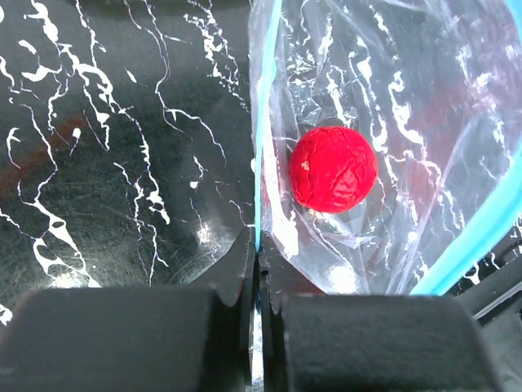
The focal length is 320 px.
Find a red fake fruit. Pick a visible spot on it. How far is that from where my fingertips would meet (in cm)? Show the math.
Where the fingertips would meet: pixel (258, 240), depth ≈ 14.9 cm
Red fake fruit: pixel (332, 161), depth ≈ 22.3 cm
Ahead = object depth − fingertip depth = 22.3 − 14.9 = 7.4 cm
Right of the fingertips ≈ 5.1 cm
Down from the fingertips ≈ -4.6 cm
Straight-line distance = √(ahead² + right² + down²) = √(7.4² + 5.1² + (-4.6)²) = 10.1 cm
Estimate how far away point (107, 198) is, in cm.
22.8
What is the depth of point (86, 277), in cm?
21.8
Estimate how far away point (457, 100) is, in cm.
36.1
